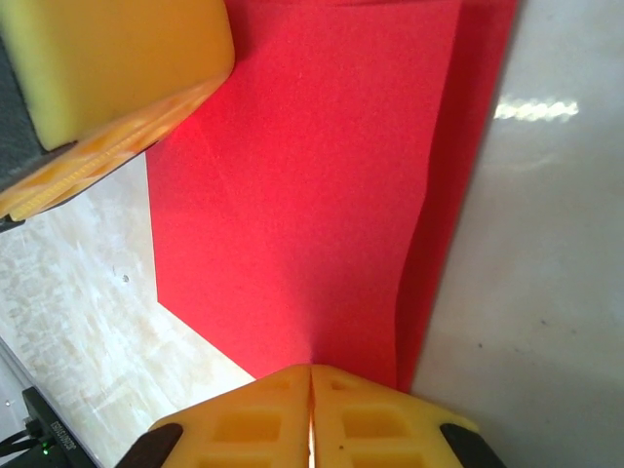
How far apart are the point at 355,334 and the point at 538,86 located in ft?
0.17

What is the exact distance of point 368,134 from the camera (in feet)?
0.21

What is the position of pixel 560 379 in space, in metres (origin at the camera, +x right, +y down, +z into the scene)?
(0.036, 0.021, 0.055)

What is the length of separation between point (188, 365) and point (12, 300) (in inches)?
10.91

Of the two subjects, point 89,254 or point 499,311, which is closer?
point 499,311

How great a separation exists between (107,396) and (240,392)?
0.17m

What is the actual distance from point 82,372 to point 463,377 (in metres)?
0.24

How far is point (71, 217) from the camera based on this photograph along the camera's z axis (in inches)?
6.71

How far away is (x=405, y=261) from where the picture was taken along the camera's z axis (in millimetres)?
66

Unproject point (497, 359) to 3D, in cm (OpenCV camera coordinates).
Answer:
(3.0, 1.9, 6.1)

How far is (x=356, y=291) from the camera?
0.246 feet

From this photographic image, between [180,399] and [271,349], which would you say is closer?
[271,349]

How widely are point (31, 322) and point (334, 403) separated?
1.023ft

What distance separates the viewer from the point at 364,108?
0.06 meters

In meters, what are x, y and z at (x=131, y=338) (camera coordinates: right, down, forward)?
(-0.077, 0.043, 0.163)

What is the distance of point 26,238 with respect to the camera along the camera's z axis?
23.2 cm

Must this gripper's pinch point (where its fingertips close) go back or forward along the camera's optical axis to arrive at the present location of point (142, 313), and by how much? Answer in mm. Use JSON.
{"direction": "forward", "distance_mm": 54}

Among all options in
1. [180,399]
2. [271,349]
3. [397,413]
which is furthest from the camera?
[180,399]

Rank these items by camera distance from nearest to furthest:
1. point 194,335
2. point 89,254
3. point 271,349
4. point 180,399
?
point 271,349, point 194,335, point 180,399, point 89,254

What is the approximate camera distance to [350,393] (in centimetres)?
7.4

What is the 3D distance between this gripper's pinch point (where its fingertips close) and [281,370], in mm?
13

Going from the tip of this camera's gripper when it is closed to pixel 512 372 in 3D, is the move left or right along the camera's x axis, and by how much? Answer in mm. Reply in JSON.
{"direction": "right", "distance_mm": 31}

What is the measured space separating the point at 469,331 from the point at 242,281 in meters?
0.06

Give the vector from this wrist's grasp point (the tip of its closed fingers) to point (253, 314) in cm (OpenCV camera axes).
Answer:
(-1.6, -1.6, 0.6)

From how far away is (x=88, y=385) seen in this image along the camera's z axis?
0.755ft

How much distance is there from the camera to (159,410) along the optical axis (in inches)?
6.44

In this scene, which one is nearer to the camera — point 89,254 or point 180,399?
point 180,399
